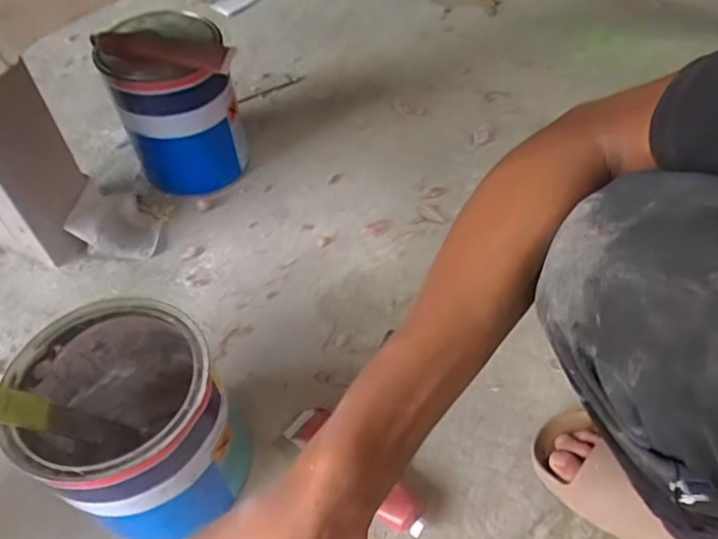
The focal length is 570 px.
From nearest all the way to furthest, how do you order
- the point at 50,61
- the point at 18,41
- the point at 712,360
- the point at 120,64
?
1. the point at 712,360
2. the point at 18,41
3. the point at 120,64
4. the point at 50,61

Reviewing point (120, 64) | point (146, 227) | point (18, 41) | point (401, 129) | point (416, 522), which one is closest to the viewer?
point (18, 41)

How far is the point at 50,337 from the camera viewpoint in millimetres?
508

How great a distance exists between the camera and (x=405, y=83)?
1045 millimetres

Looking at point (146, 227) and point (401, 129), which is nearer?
point (146, 227)

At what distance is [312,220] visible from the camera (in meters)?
0.861

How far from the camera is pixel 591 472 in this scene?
56.3 cm

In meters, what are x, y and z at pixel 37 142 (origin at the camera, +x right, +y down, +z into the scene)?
(-0.383, -0.152, 0.712)

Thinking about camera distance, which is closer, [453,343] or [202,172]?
[453,343]

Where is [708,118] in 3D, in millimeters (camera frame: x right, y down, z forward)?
(160, -69, 251)

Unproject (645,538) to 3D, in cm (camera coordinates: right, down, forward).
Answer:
(28.1, 26.4, 54.4)

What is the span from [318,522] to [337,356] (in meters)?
0.499

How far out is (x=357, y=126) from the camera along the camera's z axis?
3.270 feet

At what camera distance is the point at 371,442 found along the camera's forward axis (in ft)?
0.843

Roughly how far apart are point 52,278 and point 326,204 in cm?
39.2

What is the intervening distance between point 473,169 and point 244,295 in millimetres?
411

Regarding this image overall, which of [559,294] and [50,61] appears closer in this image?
[559,294]

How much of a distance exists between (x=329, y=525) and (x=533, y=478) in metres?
0.448

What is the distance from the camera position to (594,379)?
275 millimetres

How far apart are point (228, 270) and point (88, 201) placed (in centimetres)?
20.9

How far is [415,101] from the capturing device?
1.029 m

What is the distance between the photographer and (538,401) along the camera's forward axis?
667 mm

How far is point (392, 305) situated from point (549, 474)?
288 millimetres
